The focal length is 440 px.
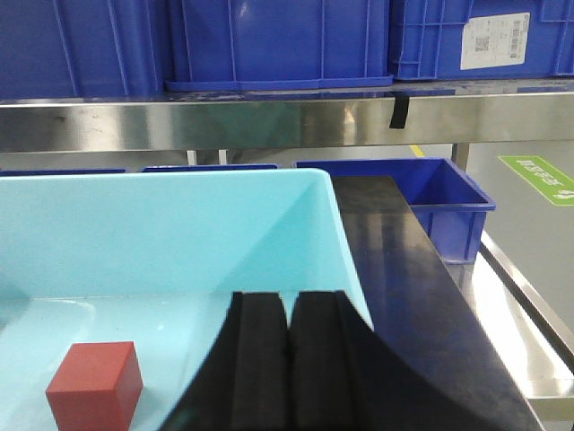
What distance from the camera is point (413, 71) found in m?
0.707

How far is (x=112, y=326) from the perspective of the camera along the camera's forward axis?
31.5cm

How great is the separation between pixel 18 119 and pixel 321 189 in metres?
0.417

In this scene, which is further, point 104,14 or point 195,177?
point 104,14

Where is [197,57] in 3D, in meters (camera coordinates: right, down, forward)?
(-0.134, -0.217, 0.677)

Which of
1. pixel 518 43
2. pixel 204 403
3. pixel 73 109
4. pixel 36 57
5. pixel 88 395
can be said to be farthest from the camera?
pixel 518 43

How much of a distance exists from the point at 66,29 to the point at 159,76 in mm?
124

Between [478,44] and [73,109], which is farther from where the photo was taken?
[478,44]

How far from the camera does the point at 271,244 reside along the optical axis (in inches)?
13.21

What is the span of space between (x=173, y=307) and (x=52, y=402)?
0.376ft

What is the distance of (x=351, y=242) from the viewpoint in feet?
1.417

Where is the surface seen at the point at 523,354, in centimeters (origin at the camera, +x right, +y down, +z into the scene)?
(47.0, 30.6, 88.0)

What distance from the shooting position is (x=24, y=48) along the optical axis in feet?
1.854

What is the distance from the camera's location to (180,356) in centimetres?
29.0

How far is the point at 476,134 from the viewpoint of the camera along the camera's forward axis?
0.546 metres

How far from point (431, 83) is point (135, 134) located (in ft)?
1.390

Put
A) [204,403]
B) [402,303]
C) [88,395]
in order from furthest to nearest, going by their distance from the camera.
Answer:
[402,303], [88,395], [204,403]

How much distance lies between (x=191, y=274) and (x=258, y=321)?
257mm

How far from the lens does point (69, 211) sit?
321mm

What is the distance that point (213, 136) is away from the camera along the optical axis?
1.745 ft

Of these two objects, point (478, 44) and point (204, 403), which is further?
point (478, 44)

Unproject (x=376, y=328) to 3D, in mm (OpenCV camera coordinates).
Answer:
(66, 93, 322)

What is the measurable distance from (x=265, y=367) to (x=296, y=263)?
261 millimetres
